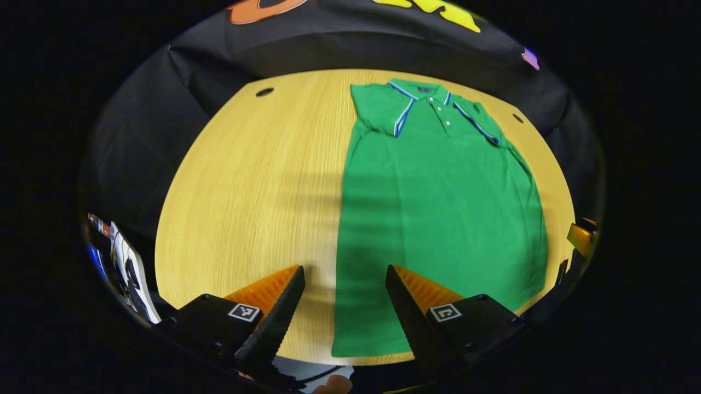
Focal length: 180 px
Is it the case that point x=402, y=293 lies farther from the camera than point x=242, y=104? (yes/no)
No.

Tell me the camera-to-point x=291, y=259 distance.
~191 millimetres.

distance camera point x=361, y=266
~178 millimetres.

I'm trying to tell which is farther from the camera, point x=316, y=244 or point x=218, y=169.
Point x=218, y=169.

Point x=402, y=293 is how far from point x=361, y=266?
~78 millimetres.

